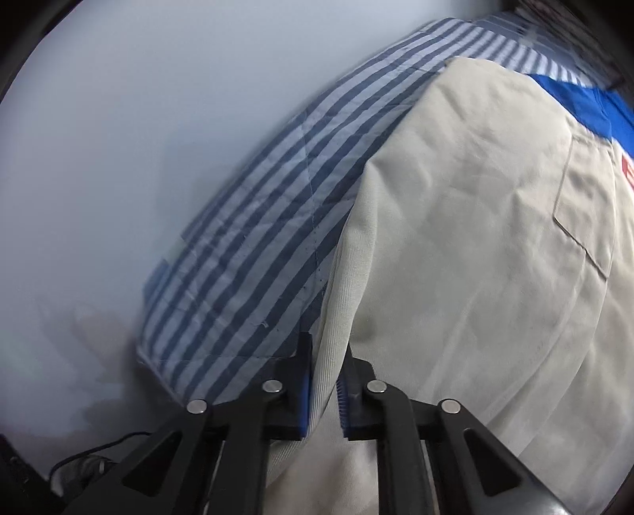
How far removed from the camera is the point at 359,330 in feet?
0.381

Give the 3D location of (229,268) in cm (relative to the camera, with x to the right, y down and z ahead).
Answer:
(-5.3, -0.3, 14.0)

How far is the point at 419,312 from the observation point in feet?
0.358

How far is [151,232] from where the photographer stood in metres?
0.159

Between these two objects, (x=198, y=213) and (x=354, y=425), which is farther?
(x=198, y=213)

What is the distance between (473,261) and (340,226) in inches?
2.85

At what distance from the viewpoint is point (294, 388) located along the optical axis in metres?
0.077

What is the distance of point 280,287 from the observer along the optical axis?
0.128m

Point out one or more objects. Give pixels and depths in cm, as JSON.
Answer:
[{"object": "garment", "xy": [475, 245], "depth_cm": 10.6}]

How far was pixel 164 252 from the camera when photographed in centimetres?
17.8

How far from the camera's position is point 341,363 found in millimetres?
91

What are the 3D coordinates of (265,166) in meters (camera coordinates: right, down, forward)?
(-0.035, -0.073, 0.151)

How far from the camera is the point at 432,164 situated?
11.7cm

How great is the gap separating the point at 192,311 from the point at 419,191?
0.152 m

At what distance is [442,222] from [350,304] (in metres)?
0.066

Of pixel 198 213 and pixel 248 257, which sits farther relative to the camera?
pixel 198 213

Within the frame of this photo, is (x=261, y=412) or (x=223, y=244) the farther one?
(x=223, y=244)

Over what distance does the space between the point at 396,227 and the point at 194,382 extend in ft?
0.490
